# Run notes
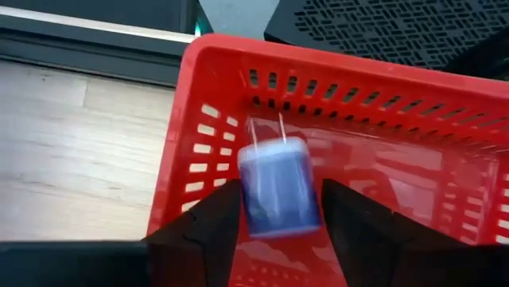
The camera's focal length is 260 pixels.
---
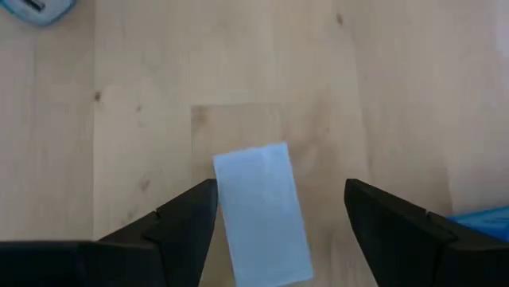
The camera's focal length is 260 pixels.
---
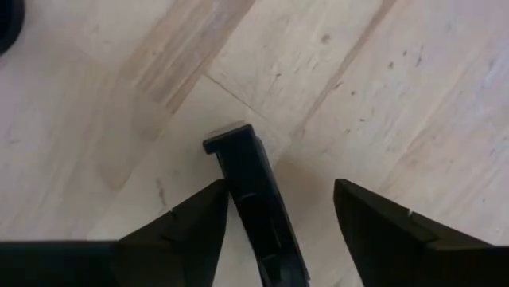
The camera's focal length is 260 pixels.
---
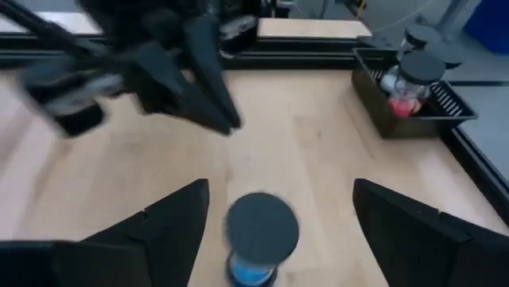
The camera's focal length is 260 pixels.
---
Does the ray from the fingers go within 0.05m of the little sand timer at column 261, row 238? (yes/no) yes
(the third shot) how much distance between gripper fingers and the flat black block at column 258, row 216 0.016m
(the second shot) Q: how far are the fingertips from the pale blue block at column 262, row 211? 0.013m
